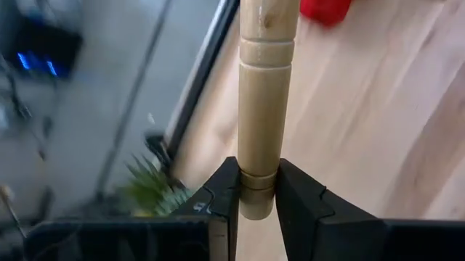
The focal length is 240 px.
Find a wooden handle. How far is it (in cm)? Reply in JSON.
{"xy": [269, 15], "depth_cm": 6.3}
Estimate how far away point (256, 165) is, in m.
0.087
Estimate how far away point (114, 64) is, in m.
2.004
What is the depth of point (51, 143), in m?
2.433
